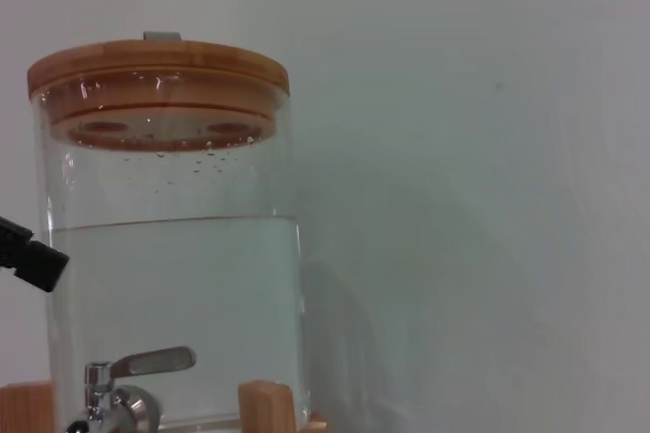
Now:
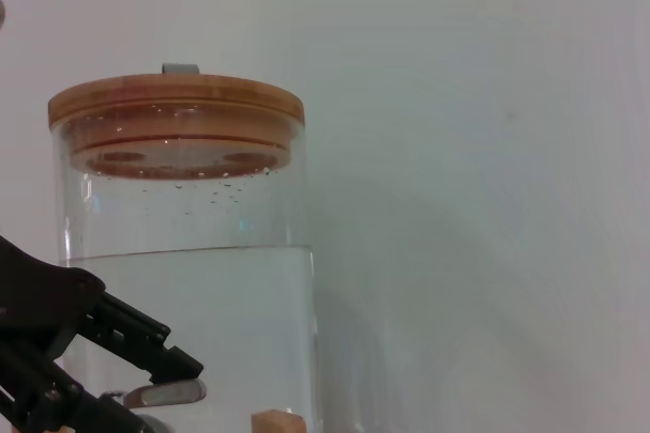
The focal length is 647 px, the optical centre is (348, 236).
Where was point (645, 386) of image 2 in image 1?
[628, 354]
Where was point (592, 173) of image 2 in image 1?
[579, 143]
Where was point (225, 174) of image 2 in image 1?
[208, 143]
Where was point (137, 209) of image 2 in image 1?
[119, 179]
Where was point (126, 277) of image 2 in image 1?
[110, 248]
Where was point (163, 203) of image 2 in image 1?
[146, 173]
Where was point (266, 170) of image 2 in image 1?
[250, 140]
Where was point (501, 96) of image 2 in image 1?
[488, 66]
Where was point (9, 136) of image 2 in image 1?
out of view
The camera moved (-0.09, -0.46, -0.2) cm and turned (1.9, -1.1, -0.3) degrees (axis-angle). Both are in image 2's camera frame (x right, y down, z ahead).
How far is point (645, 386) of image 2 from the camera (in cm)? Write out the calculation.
In image 1: (628, 354)
Lens distortion: small
With the camera's turn undone = (628, 354) rotated by (-1.9, 1.1, 0.3) degrees = (644, 379)
Shift in y = 379 - 386 = -7 px, too small to triangulate
Estimated depth: about 38.5 cm
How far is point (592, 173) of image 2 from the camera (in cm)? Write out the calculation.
In image 1: (579, 143)
Lens distortion: small
With the camera's turn undone = (579, 143) rotated by (-1.9, 1.1, 0.3) degrees = (593, 165)
Shift in y = 165 - 173 = -8 px, too small to triangulate
Estimated depth: about 39.9 cm
